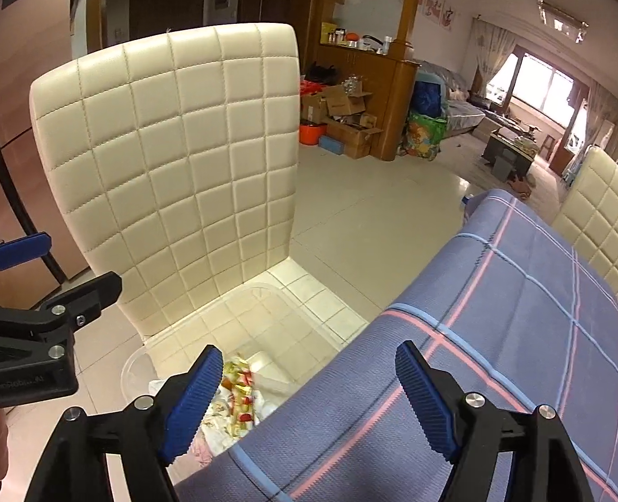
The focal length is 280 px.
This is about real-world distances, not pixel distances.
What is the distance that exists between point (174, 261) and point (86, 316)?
35.0 cm

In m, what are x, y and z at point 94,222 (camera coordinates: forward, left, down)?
(0.276, 0.275, -0.044)

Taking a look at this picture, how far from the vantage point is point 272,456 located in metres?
0.128

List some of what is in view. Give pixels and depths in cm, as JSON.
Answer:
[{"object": "blue plaid tablecloth", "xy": [511, 328], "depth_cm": 20.5}]

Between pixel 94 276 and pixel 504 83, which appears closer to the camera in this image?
pixel 94 276

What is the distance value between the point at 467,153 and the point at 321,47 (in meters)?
2.011

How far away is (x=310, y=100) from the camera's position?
197.1cm

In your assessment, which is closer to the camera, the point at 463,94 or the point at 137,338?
the point at 137,338

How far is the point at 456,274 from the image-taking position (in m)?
0.247

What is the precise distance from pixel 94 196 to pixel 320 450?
35.7 centimetres

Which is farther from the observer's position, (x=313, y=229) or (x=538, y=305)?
(x=313, y=229)

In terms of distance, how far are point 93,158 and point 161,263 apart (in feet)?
0.686

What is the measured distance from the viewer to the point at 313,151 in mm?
2100

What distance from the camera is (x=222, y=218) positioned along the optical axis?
1.461ft

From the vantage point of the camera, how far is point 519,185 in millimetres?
2289

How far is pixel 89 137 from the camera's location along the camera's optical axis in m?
0.225

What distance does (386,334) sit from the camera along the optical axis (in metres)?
0.201

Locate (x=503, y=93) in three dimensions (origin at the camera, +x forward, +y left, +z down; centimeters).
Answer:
(374.3, -377.1, -319.1)
